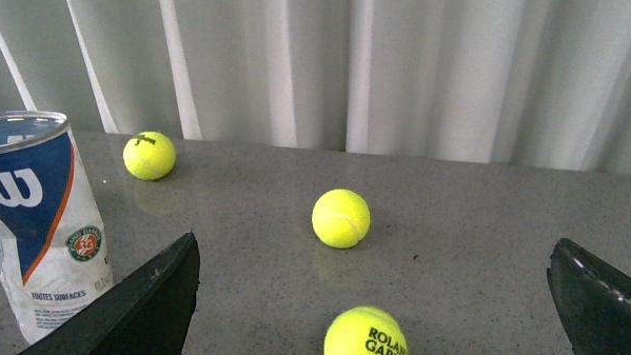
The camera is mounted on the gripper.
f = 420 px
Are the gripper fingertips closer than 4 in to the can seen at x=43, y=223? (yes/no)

no

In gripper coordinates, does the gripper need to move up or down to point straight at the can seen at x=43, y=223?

down

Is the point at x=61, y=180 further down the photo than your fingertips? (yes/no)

no

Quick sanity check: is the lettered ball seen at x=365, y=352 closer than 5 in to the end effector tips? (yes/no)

no

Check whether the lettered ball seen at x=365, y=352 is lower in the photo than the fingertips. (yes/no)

yes

